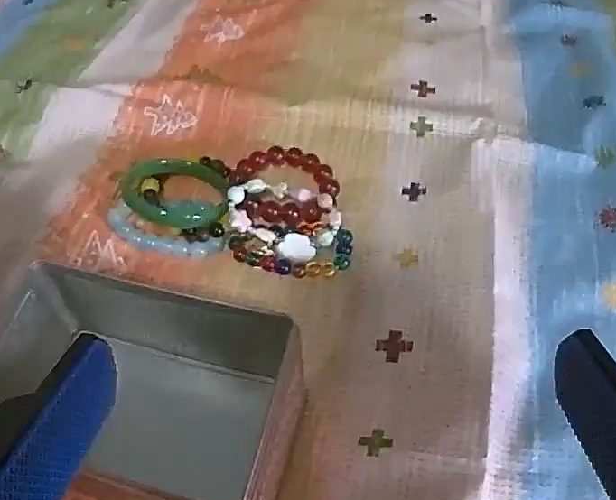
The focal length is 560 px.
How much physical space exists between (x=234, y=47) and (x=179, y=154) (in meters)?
0.14

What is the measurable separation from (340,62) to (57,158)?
0.801ft

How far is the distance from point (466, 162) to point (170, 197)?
0.20 metres

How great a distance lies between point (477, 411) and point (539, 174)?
0.608ft

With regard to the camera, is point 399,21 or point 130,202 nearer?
point 130,202

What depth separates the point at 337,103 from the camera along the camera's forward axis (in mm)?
409

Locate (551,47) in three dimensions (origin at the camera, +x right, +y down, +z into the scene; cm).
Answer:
(22.4, -18.4, 45.2)

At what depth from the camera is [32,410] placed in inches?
3.40

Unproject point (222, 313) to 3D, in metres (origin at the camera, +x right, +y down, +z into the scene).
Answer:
(-0.038, 0.029, 0.246)

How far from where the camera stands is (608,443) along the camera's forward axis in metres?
0.09

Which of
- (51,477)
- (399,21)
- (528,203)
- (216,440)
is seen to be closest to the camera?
(51,477)

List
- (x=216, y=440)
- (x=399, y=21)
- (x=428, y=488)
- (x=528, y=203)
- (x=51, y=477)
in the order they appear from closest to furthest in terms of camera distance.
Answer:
(x=51, y=477), (x=428, y=488), (x=216, y=440), (x=528, y=203), (x=399, y=21)

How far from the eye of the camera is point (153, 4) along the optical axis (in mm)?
520

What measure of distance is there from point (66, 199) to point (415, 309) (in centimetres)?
24.6

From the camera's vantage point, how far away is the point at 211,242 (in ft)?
1.14

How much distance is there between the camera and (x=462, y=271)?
0.32 m

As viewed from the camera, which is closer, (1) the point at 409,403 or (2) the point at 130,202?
(1) the point at 409,403

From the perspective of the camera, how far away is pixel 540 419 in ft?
0.87

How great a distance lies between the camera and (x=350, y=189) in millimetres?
367

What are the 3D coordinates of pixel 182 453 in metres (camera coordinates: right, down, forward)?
(-0.063, 0.102, 0.259)

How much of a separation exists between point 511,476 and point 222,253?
0.21 meters

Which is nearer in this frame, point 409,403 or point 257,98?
point 409,403

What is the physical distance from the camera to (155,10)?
513 millimetres
